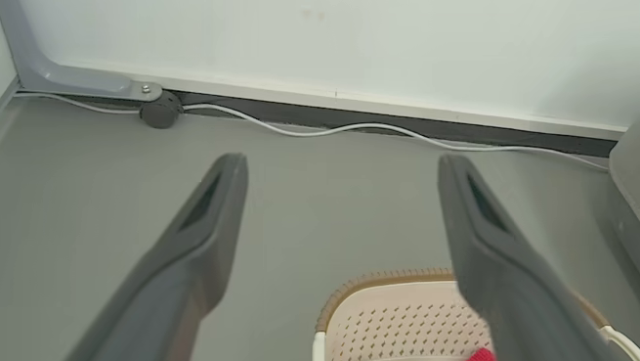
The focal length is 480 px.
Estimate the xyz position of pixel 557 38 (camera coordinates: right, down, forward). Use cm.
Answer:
(32.0, -19.1, 62.7)

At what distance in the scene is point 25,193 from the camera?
0.551 meters

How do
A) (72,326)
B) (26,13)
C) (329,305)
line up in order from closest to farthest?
(329,305) < (72,326) < (26,13)

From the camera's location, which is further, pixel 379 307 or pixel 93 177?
pixel 93 177

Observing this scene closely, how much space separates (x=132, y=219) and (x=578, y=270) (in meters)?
0.554

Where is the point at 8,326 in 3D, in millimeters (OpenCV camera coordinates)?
(-293, 137, 455)

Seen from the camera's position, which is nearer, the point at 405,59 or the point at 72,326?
the point at 72,326

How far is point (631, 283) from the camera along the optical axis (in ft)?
2.005

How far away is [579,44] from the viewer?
63.5cm

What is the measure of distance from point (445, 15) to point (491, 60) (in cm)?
10.5

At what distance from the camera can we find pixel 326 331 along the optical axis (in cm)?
36.7

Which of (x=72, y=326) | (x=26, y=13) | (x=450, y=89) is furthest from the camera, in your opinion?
(x=450, y=89)

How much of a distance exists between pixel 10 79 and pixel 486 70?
617 mm

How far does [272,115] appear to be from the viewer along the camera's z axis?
690 mm

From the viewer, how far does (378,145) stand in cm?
70.7

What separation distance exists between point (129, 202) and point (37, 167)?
0.124 metres

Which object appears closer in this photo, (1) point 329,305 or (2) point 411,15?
(1) point 329,305

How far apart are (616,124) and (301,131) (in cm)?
50.2

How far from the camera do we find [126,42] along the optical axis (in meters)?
0.603

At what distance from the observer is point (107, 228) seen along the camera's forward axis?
0.541 meters

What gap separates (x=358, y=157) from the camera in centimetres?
68.3

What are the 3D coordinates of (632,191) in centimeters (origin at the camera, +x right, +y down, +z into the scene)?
(37.7, 1.3, 57.1)

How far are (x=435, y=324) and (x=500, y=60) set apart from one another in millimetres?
384
